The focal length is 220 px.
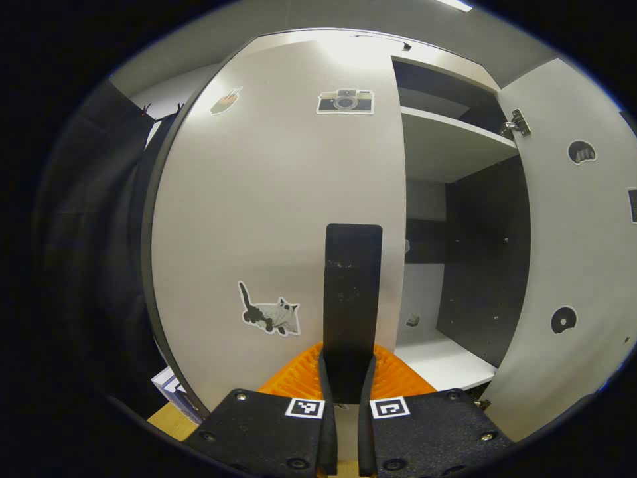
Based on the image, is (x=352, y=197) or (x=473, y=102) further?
(x=473, y=102)

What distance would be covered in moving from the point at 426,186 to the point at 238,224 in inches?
18.33

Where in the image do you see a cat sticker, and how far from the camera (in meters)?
(269, 313), 0.168 meters

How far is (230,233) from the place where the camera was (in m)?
0.173

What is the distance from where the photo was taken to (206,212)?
17.4 centimetres

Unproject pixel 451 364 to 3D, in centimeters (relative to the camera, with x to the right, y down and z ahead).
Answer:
(24.8, 28.1, 28.4)

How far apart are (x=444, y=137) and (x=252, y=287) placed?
0.336 metres

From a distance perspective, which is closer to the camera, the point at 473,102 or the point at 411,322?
the point at 473,102

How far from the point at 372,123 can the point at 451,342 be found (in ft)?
1.735

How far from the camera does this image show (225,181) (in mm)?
175

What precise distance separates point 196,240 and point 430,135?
33.8 centimetres

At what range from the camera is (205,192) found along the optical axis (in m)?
0.175

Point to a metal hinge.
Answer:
(515, 124)

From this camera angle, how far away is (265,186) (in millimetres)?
172

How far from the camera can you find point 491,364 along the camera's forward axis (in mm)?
227

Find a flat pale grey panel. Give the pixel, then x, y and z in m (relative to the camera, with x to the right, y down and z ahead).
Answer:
(269, 219), at (-0.040, -0.018, 0.171)

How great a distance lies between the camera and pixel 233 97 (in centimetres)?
18.2

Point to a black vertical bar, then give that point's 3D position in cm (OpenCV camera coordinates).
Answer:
(352,291), at (2.0, 3.6, 12.3)

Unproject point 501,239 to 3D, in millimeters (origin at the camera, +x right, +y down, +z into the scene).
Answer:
(319, 0, 271)

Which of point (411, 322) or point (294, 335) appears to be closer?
point (294, 335)

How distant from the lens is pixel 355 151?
170 millimetres
